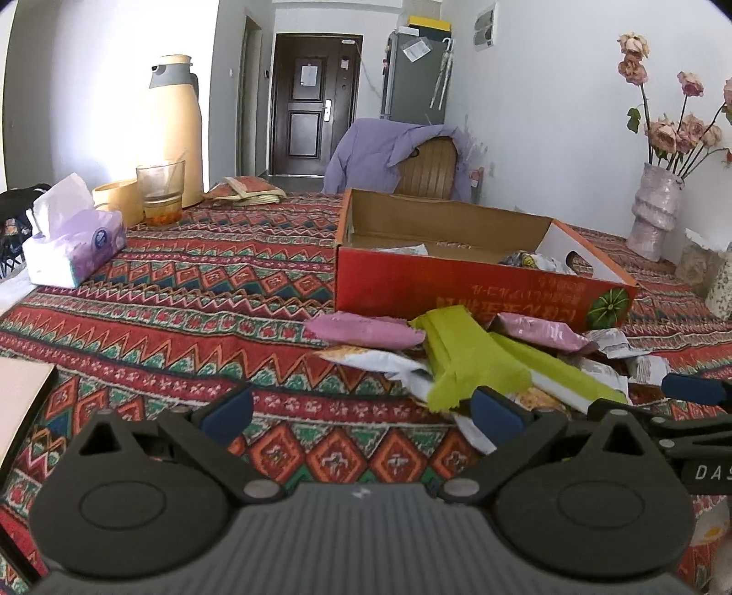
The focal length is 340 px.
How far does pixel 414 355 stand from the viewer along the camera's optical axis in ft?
0.714

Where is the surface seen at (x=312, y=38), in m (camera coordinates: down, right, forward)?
(-3.549, -0.669, 3.500)

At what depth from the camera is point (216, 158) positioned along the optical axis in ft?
8.366

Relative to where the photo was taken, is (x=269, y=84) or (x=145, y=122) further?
(x=269, y=84)

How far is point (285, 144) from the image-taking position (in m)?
4.258

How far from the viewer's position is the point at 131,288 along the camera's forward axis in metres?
0.314

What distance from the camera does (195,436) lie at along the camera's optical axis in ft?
0.245

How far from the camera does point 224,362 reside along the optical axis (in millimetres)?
236

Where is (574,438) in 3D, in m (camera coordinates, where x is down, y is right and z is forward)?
(0.037, 0.059, 0.076)

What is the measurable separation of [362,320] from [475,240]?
344 mm

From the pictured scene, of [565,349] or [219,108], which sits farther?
[219,108]

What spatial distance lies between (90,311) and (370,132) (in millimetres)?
1149

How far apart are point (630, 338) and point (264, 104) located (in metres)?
4.541

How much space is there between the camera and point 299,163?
4407mm

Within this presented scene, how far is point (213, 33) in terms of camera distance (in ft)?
5.942

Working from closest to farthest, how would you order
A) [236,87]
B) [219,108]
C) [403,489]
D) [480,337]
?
[403,489] → [480,337] → [219,108] → [236,87]

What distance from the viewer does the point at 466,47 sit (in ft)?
6.737

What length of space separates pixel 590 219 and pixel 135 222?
4.455ft

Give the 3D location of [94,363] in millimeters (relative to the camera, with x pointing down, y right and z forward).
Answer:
(47, -219, 213)

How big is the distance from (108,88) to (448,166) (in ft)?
9.517

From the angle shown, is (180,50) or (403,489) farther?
(180,50)

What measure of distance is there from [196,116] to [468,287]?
587mm

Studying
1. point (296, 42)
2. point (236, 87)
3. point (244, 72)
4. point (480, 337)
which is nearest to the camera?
point (480, 337)
